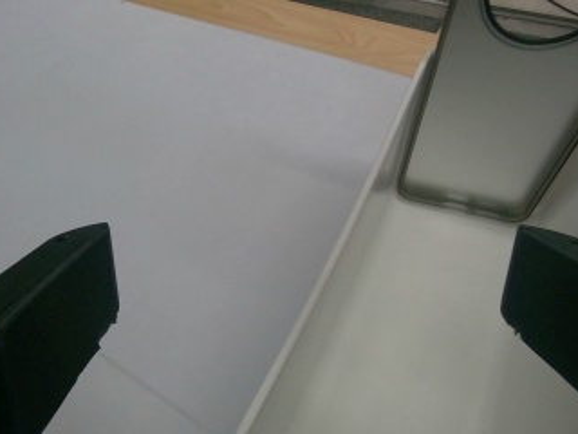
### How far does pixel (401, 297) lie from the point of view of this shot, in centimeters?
23.1 cm

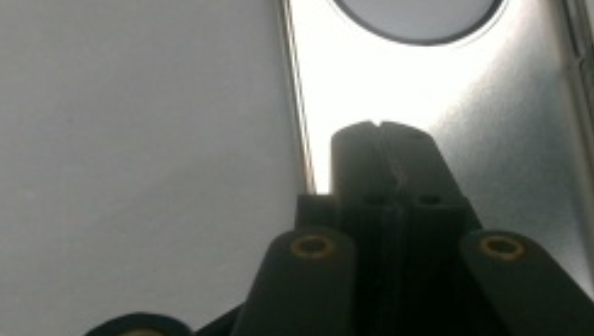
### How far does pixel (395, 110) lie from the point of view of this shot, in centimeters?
13.7 cm

